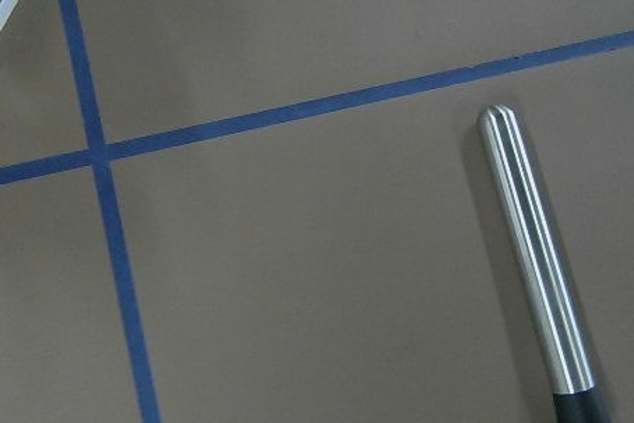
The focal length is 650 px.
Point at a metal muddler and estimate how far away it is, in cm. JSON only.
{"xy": [583, 418], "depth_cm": 36.9}
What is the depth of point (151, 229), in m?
0.374
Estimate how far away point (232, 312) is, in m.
0.373
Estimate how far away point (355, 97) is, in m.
0.401
